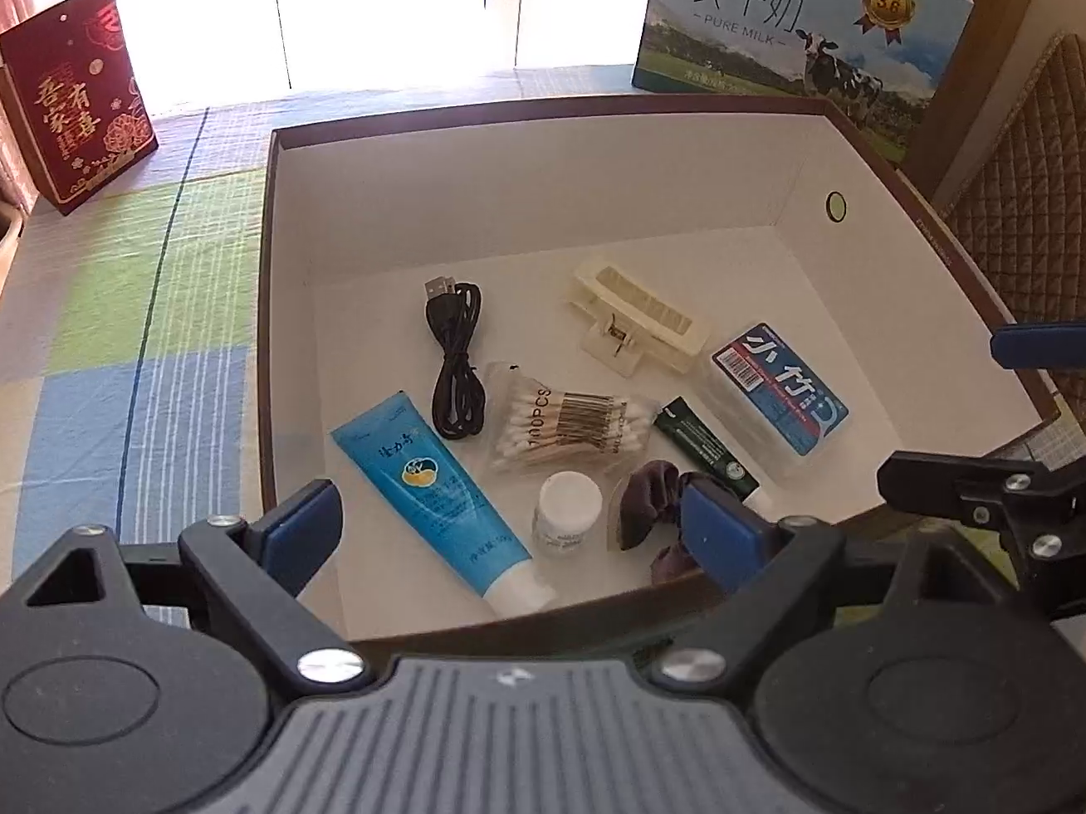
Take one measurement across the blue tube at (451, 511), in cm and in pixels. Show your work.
True size ≈ 3.6 cm
Endpoints: (419, 537), (480, 489)
Size in the image = √((480 − 419)² + (537 − 489)²) = 78 px
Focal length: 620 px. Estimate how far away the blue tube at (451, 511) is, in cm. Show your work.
Distance from the camera = focal length × true size ÷ size in the image = 620 × 3.6 ÷ 78 = 28.6 cm
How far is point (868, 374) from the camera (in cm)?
35.3
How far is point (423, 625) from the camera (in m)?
0.254
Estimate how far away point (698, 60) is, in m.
0.497
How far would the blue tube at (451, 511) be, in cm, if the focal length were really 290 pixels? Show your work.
Distance from the camera = focal length × true size ÷ size in the image = 290 × 3.6 ÷ 78 = 13.4 cm
